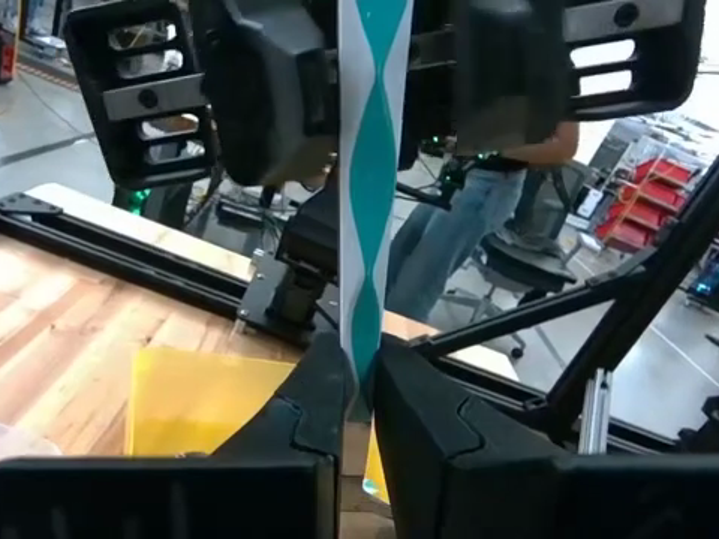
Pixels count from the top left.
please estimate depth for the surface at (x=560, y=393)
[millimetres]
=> 625 millimetres
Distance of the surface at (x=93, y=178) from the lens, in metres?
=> 2.87 metres
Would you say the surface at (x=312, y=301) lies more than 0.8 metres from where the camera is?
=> no
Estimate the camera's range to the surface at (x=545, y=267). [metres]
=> 2.81 metres
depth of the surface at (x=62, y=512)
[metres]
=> 0.03 metres
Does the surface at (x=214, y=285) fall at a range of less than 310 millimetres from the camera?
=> no
